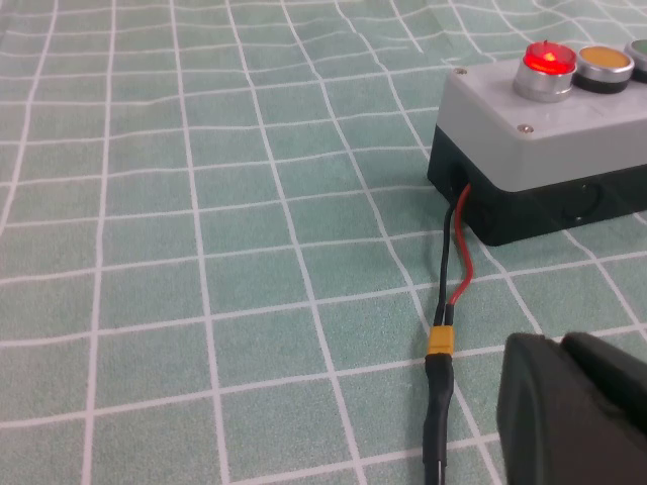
I'm about to grab the yellow connector. How wide is it, in cm? approx. 1.0 cm
please estimate depth for the yellow connector
In cm, please. approx. 26.4 cm
